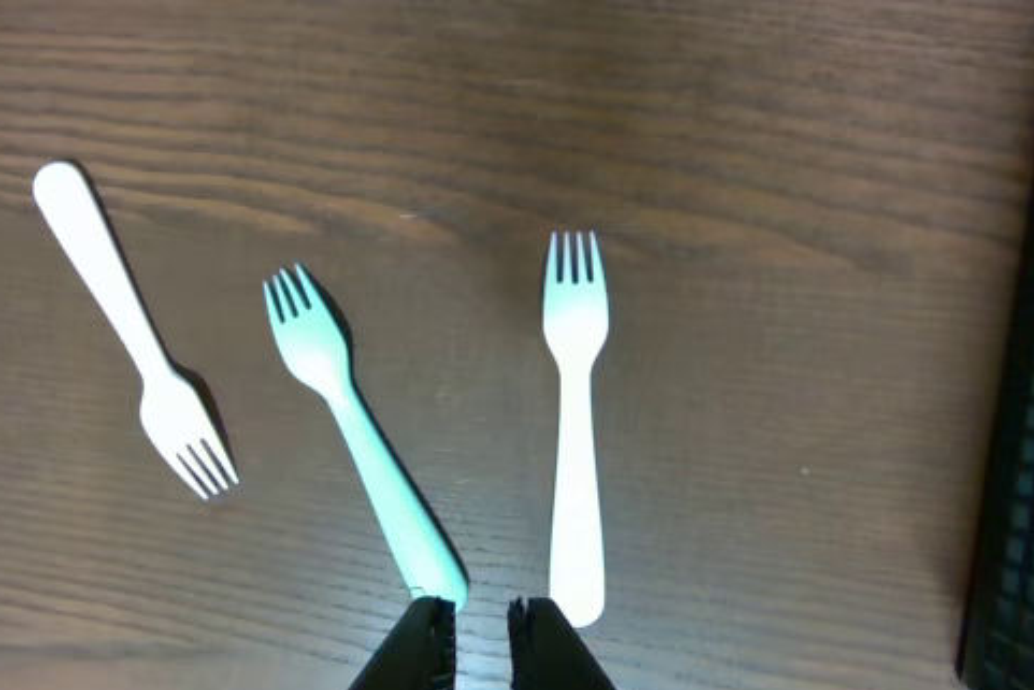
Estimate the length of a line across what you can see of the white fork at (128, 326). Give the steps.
True size ≈ 15.9 cm
Edge pixels: (47, 164), (212, 493)
Size in the image = sqrt((212 - 47)^2 + (493 - 164)^2) = 368 px
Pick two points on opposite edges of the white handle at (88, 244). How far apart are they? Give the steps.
True size ≈ 10.2 cm
Edge pixels: (48, 164), (153, 374)
Size in the image = sqrt((153 - 48)^2 + (374 - 164)^2) = 235 px
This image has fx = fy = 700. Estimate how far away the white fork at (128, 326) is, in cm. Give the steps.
Depth = focal length * true size / size in the image = 700 * 15.9 / 368 = 30.2 cm
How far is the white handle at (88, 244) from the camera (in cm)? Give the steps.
Depth = focal length * true size / size in the image = 700 * 10.2 / 235 = 30.4 cm
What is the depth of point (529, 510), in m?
0.289
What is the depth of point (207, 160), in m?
0.300
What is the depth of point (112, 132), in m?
0.302
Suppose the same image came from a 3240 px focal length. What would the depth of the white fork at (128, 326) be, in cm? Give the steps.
Depth = focal length * true size / size in the image = 3240 * 15.9 / 368 = 140.0 cm
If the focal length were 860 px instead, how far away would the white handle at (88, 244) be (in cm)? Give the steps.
Depth = focal length * true size / size in the image = 860 * 10.2 / 235 = 37.3 cm
